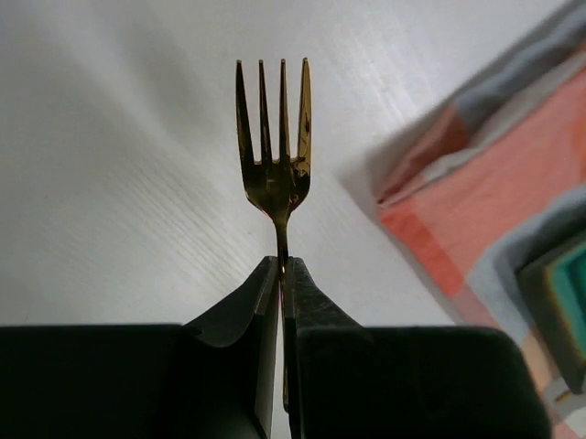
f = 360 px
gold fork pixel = (272, 187)
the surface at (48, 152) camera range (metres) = 0.169
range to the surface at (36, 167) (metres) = 0.172
